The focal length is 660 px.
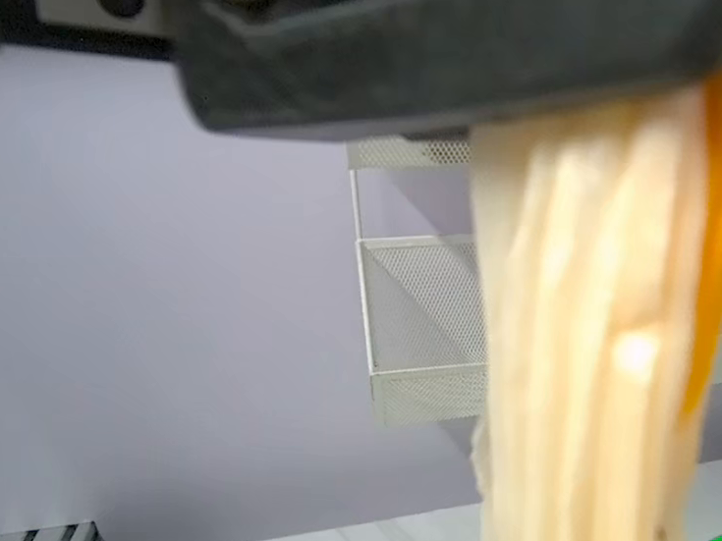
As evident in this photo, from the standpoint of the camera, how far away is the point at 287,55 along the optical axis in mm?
74

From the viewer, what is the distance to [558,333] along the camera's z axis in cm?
5.4

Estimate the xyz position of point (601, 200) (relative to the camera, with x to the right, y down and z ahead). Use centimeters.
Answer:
(1.9, -0.5, 5.1)

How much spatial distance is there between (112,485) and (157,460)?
0.143 ft

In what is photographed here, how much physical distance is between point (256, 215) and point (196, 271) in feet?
0.208

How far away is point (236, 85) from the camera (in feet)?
0.273

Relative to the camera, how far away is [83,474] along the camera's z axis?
2.056 feet

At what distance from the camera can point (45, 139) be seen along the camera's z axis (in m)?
0.551

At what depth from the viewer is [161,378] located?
0.601 m

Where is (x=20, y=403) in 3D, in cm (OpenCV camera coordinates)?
(-25.7, 10.4, 60.9)

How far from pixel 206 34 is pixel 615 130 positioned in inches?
2.08

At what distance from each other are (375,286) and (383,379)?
133 mm

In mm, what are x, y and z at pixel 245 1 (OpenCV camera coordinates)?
(-12, -28, 85)

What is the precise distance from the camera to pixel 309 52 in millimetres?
72

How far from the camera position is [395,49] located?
62mm

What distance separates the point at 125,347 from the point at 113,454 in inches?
3.71

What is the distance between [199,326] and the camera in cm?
58.9
